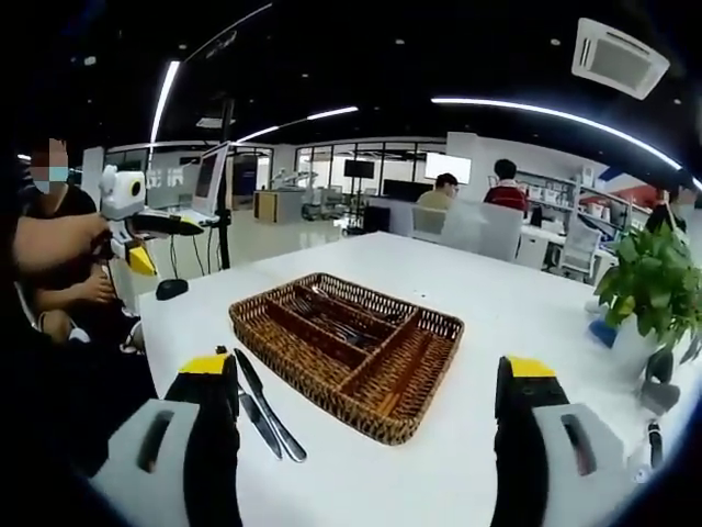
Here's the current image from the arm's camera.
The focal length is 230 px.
Is point [292, 168] more remote from the camera than point [202, 107]?
Answer:
yes
Estimate how far from the lens point [283, 402] is.
Answer:
about 0.25 meters
which one is more distant point [419, 231] or point [454, 99]
Answer:
point [454, 99]
From the viewpoint of this shot, is point [342, 417] under 0.4 meters away?
Answer:
yes
